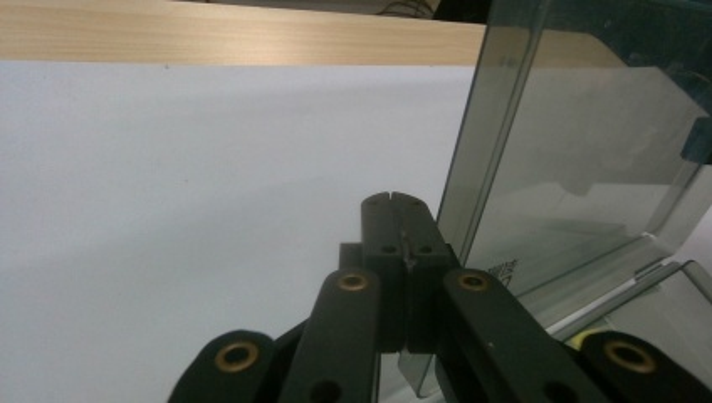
Distance of pixel (44, 128) from the lens (metres)?
Around 0.168 m

Determine whether pixel (19, 120) is positioned farther from the camera than pixel (235, 47). Write 1 for yes and 0 for no.
0

Given 0.1 m, is pixel (157, 131) nearer the camera than that? Write 1 for yes and 0 for no.
0

Say the depth of pixel (145, 205). Report lengths in metres.
Around 0.164 m

